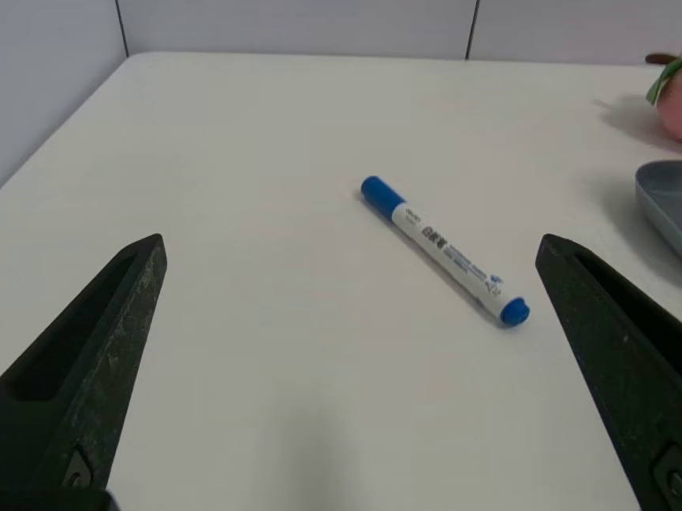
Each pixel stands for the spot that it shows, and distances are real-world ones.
Between point x=125, y=184 and point x=161, y=314, the distance is 14.6 centimeters.
Point x=463, y=507 has a depth from the camera of 19.2 centimeters.
Between point x=650, y=452 and point x=625, y=501, the distance is 14.0 centimeters.
